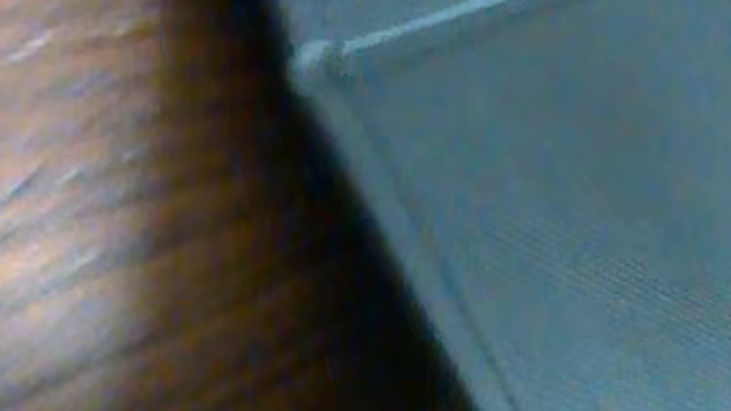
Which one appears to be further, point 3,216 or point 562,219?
point 562,219

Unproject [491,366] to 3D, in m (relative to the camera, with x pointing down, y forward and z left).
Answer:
(0.018, 0.091, -0.014)

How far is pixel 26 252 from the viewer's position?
7.3 cm

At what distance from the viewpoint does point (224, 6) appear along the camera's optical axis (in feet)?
0.28

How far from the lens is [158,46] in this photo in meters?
0.08

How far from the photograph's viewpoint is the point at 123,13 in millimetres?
77

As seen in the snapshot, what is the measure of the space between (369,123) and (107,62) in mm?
26

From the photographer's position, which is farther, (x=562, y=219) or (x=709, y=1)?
(x=709, y=1)

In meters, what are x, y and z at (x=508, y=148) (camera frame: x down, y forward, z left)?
(-0.007, 0.098, -0.017)

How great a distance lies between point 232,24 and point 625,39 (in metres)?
0.06

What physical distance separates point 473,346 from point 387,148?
2.4 cm

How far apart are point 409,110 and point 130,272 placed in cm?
3.4

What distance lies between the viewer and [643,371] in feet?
0.33

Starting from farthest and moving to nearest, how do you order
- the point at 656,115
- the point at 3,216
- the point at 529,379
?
1. the point at 656,115
2. the point at 529,379
3. the point at 3,216

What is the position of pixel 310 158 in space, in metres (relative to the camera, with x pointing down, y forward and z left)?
(-0.005, 0.094, 0.006)

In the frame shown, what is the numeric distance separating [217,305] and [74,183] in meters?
0.02

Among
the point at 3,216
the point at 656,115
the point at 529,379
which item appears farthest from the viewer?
the point at 656,115

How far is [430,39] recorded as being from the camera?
0.10 meters

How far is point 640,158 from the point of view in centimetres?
11.0

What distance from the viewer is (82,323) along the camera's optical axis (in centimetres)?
7.6

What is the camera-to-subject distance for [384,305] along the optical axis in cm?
10.4

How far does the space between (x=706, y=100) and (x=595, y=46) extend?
0.91 inches
